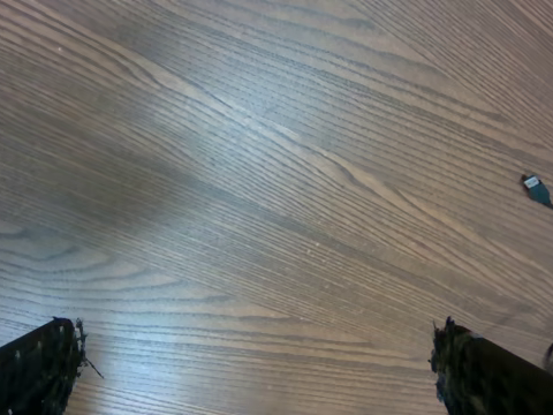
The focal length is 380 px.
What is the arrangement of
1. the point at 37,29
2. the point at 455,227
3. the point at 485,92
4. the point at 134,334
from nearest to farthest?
the point at 37,29, the point at 134,334, the point at 485,92, the point at 455,227

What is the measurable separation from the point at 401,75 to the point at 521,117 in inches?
6.27

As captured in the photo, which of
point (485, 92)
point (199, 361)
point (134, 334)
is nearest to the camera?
point (134, 334)

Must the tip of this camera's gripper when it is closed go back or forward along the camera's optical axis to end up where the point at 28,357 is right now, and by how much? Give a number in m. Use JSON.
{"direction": "back", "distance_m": 0.021}

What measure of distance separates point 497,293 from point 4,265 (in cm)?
52.2

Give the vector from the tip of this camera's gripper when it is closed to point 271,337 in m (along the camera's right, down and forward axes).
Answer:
(-0.001, 0.098, 0.286)

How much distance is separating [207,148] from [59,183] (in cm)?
12.2

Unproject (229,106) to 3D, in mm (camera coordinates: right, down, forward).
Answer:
(-40, -86, 317)

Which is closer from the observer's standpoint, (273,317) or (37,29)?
(37,29)

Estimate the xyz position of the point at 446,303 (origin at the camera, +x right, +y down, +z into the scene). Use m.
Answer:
(0.198, 0.112, 0.443)

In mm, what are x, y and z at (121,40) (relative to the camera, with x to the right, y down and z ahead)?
(-119, -128, 281)

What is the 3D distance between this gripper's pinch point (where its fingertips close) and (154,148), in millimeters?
246

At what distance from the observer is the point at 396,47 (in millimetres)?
352

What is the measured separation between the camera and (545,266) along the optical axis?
1.571 feet

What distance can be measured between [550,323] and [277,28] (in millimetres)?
511

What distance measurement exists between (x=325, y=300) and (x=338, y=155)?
0.492 feet

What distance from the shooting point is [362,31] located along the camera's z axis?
1.109 feet

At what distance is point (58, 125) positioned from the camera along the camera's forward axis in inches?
11.05

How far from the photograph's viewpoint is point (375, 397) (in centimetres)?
44.3

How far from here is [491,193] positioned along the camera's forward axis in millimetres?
425

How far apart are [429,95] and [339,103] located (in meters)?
0.098

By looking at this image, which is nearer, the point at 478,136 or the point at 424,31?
the point at 424,31

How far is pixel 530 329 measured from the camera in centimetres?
49.7

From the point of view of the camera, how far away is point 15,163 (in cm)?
27.7

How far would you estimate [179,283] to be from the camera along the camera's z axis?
339 mm

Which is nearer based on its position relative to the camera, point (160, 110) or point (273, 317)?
point (160, 110)

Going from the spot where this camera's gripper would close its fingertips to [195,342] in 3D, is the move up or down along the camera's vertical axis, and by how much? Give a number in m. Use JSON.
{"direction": "down", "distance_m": 0.097}
